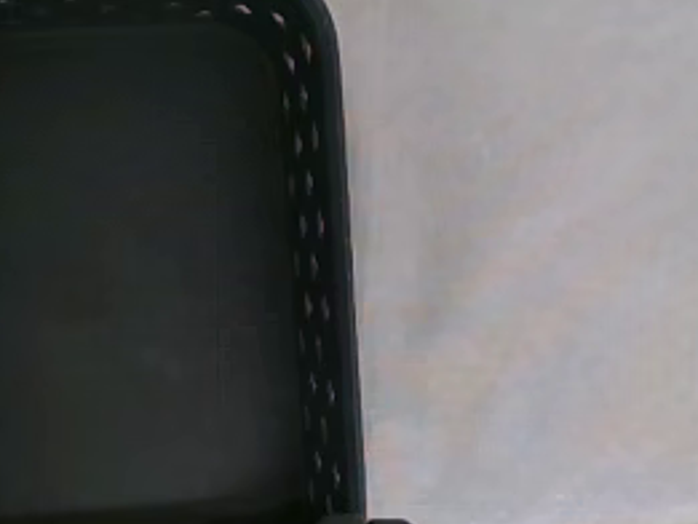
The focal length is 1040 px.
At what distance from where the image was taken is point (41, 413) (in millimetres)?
315

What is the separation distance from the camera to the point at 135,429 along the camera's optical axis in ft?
1.05

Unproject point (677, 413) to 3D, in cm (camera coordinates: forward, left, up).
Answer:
(36.2, -11.3, -5.3)

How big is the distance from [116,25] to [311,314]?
10.4 centimetres

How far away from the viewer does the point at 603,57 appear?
35.2 centimetres

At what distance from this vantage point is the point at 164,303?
0.32m

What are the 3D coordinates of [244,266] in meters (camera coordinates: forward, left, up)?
(0.327, 0.033, -0.002)

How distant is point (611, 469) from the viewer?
0.36 meters

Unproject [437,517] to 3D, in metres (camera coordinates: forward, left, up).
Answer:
(0.345, -0.029, -0.086)

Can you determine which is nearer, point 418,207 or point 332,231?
point 332,231

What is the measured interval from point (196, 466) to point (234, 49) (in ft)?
0.43

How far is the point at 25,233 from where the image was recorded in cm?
31.3

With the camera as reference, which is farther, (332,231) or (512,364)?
(512,364)

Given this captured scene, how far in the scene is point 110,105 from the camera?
0.32 meters

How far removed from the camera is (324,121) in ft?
0.92

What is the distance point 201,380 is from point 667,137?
17.3cm

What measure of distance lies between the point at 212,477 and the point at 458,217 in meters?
0.12

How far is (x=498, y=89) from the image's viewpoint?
0.34 m

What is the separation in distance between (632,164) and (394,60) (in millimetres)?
87

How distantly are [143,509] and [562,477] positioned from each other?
0.14 m
